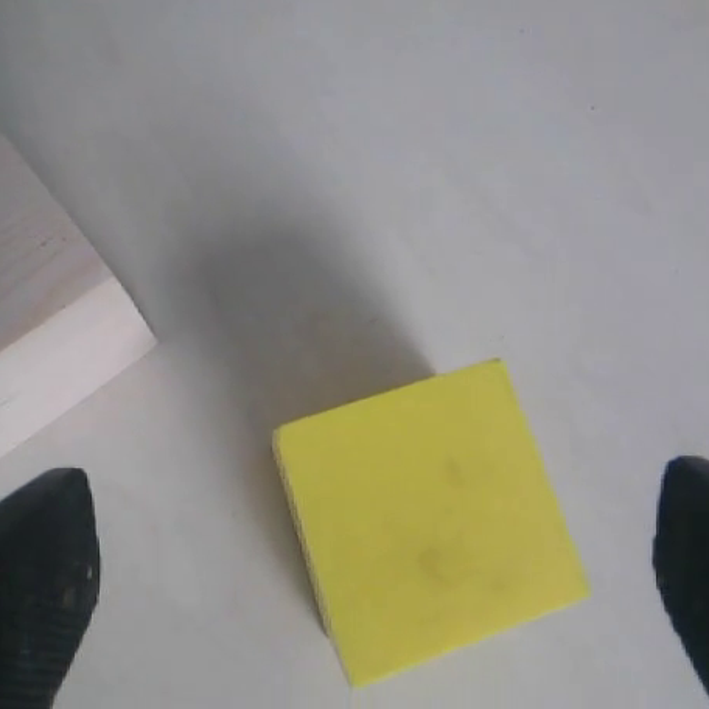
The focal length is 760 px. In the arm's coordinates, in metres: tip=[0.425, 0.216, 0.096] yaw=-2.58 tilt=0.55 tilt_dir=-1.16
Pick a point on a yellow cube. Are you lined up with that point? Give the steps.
Yellow cube: pixel (437, 544)
Going straight down, the gripper lands at: (344, 497)
Offset right in the image ≈ 0.021 m
Offset up in the image ≈ -0.011 m
Image right, in the arm's axes = (cos(yaw), sin(yaw)) = (cos(-2.58), sin(-2.58)) = (-0.846, -0.533)
Image up, in the arm's axes = (-sin(yaw), cos(yaw)) = (0.533, -0.846)
Move = offset right * image right + offset up * image up = 0.021 * (-0.846, -0.533) + (-0.011) * (0.533, -0.846) = (-0.024, -0.002) m
Target = tip + move = (0.425, 0.216) + (-0.024, -0.002) = (0.401, 0.214) m
Length of the move = sqrt((-0.024)^2 + (-0.002)^2) = 0.024 m
Lined up (within 0.02 m)? 0.024 >= 0.02, so no
